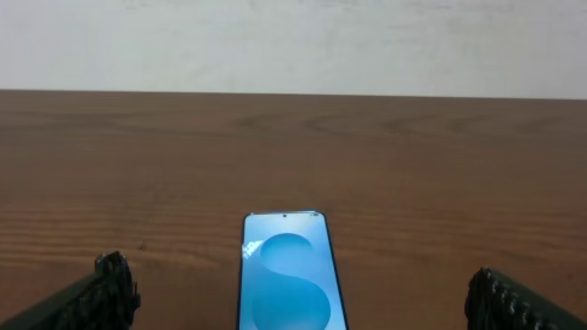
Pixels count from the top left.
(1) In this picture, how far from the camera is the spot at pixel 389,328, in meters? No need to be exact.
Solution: 0.28
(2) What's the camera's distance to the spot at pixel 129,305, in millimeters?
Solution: 102
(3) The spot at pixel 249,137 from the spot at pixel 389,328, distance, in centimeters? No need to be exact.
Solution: 29
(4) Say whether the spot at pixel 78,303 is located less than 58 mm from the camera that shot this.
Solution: no
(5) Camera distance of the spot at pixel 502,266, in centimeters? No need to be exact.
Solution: 33
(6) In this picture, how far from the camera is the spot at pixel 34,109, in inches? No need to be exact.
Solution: 21
